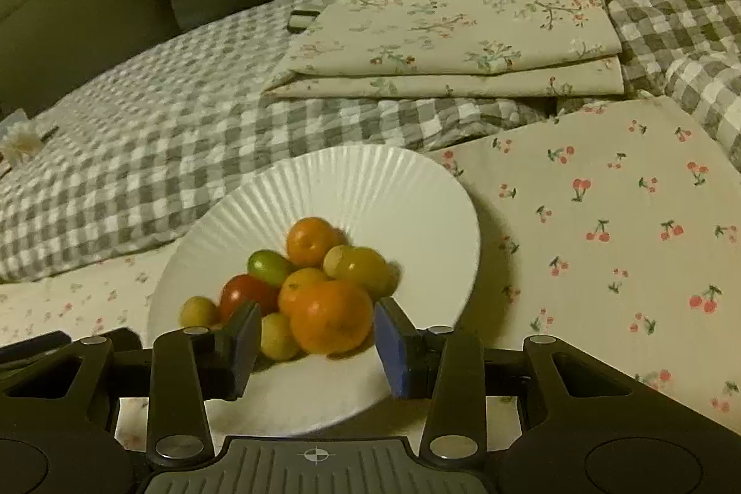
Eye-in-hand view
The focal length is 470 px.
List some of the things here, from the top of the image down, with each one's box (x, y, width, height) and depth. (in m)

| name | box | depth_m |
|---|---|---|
| white plate | [148, 145, 332, 295] | 0.292 |
| orange fruit | [286, 217, 58, 51] | 0.294 |
| yellow fruit | [323, 244, 27, 34] | 0.278 |
| green fruit | [334, 247, 61, 53] | 0.254 |
| green fruit | [247, 250, 46, 38] | 0.294 |
| orange fruit | [277, 268, 51, 48] | 0.268 |
| red tomato | [219, 274, 59, 49] | 0.270 |
| orange fruit | [289, 280, 84, 75] | 0.223 |
| green fruit | [179, 296, 40, 32] | 0.270 |
| yellow fruit | [261, 313, 39, 48] | 0.247 |

